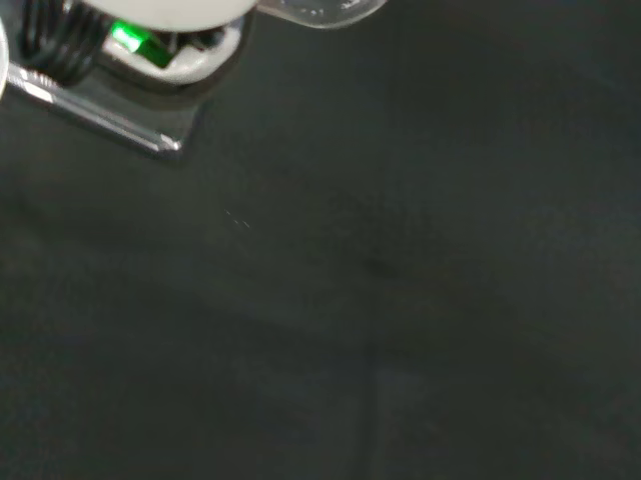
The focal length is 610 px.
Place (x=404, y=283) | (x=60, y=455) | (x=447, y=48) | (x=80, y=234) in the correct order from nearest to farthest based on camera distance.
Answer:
(x=60, y=455)
(x=80, y=234)
(x=404, y=283)
(x=447, y=48)

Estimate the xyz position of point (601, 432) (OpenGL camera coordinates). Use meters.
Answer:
(0.198, -0.137, -0.439)

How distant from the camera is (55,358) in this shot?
0.303 metres

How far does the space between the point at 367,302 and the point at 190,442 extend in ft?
0.479

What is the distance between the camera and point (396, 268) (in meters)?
0.429

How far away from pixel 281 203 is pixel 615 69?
51.9cm

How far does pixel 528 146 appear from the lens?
57.2cm

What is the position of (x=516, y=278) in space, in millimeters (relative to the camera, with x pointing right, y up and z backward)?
(150, -29, -479)

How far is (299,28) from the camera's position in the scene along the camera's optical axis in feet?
1.654

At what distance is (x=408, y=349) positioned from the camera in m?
0.400

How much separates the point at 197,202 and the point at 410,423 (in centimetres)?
18.9

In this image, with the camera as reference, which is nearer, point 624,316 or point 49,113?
point 49,113

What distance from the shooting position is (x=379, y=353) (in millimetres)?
388

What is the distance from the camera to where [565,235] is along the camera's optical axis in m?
0.532

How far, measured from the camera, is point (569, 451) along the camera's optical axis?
0.418 metres

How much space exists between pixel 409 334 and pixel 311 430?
0.099 meters

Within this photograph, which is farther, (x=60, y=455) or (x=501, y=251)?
(x=501, y=251)

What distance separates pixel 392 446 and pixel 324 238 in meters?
0.139

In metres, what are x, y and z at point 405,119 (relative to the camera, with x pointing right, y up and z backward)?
(0.068, 0.102, -0.510)

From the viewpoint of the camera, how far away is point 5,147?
0.343 m

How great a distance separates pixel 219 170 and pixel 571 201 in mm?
334

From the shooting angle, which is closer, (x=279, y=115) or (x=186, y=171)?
(x=186, y=171)

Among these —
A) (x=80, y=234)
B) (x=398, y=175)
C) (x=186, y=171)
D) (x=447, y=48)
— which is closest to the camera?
(x=80, y=234)
